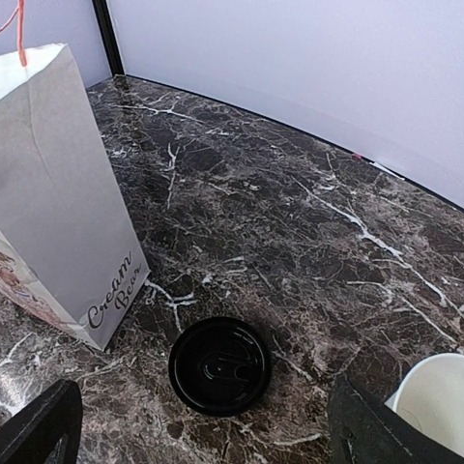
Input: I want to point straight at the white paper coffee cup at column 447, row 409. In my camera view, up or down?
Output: down
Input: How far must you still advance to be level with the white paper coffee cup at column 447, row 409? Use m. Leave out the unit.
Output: 0.039
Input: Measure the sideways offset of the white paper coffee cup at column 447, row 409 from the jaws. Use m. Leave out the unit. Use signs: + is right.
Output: +0.178
